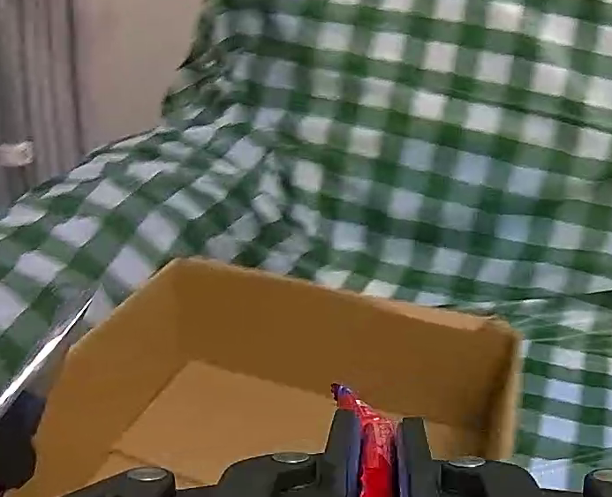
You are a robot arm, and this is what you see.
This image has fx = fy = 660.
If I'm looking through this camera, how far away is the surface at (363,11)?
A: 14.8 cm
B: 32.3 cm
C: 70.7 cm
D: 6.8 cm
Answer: C: 70.7 cm
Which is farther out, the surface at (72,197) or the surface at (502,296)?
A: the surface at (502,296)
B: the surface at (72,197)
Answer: A: the surface at (502,296)
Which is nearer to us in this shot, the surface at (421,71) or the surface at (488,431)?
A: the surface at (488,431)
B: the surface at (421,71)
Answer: A: the surface at (488,431)
